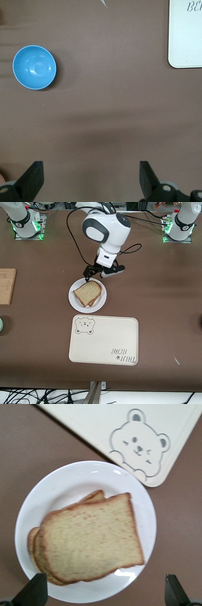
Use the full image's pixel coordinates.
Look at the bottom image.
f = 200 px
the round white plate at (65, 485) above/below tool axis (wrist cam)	8 centimetres up
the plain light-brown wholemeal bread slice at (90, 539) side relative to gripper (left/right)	Left
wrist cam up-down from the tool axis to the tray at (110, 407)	21 centimetres up
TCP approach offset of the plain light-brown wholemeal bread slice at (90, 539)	13 centimetres
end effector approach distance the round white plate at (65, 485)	15 centimetres
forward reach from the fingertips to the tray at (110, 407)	21 centimetres
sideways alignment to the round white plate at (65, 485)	7 centimetres left
